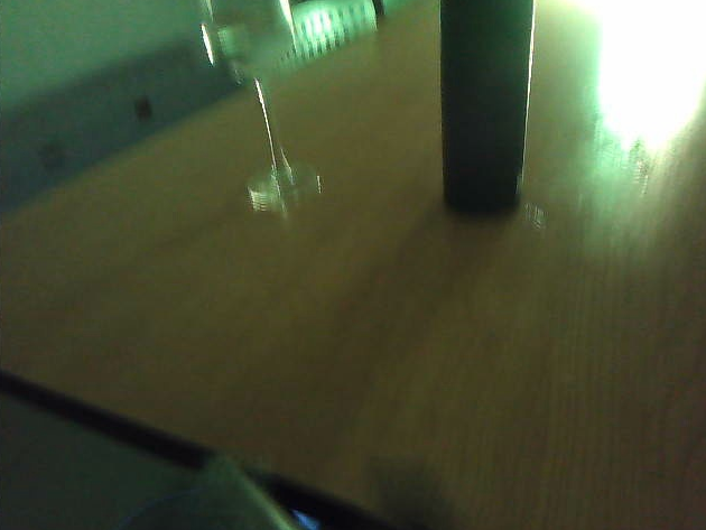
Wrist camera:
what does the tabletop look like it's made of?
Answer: It looks like wood or a wood-grain laminate.
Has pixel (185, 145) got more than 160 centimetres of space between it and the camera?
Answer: no
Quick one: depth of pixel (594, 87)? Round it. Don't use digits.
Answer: sixty-one centimetres
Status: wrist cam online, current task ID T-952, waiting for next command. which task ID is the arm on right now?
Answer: The current task ID is T-952.
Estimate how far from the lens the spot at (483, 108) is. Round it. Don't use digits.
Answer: thirty-seven centimetres
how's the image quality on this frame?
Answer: Blurry and dim, with greenish glare at upper right.
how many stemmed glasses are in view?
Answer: Just one.
